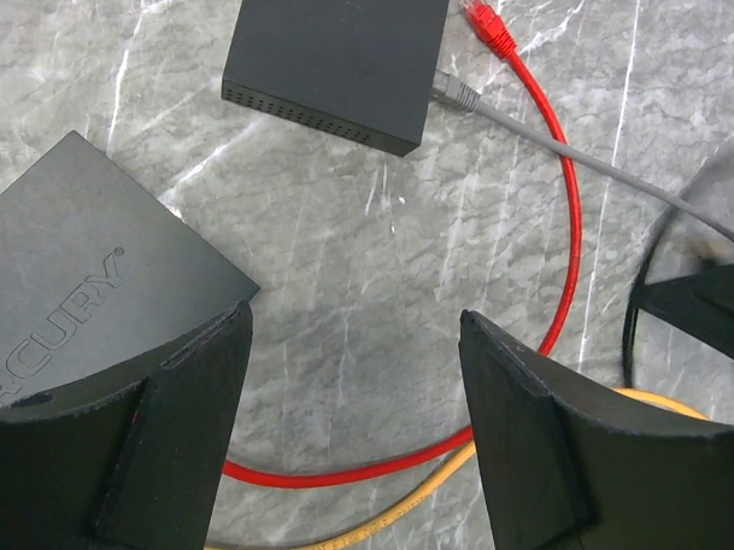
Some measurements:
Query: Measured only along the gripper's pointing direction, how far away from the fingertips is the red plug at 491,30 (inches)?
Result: 8 inches
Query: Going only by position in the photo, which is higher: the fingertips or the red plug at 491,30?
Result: the red plug at 491,30
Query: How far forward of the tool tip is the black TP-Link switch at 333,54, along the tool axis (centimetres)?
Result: 14 centimetres
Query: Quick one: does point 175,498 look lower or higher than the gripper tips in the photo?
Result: lower
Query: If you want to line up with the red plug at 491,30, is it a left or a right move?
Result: right
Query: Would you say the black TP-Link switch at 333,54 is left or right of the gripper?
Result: left
